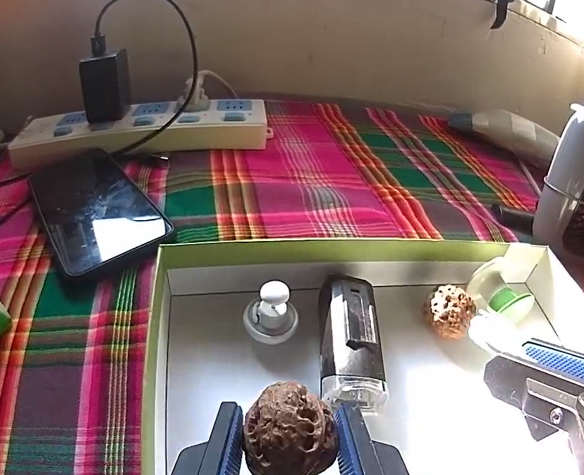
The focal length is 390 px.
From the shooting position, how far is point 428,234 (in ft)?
0.88

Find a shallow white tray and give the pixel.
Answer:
(162, 365)

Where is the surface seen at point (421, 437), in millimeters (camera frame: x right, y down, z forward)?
(58, 85, 147)

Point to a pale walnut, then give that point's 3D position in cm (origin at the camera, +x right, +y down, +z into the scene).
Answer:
[451, 311], at (8.1, 3.5, 18.2)

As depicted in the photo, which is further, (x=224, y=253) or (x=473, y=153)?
(x=473, y=153)

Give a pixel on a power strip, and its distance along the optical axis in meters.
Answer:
(143,128), 0.317 meters

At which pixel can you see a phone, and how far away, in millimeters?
[99,213], 238 millimeters

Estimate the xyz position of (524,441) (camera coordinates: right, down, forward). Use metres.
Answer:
(0.115, 0.093, 0.146)

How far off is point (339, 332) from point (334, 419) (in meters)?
0.06

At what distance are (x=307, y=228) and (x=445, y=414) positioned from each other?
143mm

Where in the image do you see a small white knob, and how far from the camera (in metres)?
(271, 311), 0.170 metres

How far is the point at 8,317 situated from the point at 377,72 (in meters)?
0.48

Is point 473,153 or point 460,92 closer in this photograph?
point 473,153

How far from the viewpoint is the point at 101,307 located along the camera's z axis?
0.615 ft

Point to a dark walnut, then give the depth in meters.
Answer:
(290, 439), 0.090 meters

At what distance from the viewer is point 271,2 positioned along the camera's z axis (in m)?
0.41

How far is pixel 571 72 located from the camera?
1.598 feet

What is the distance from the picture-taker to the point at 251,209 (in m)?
0.27

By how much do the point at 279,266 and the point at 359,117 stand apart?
0.31 metres

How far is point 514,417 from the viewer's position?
6.15 inches

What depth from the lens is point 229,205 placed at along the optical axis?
0.877ft

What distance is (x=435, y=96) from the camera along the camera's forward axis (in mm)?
505

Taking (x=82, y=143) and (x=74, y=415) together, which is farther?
(x=82, y=143)
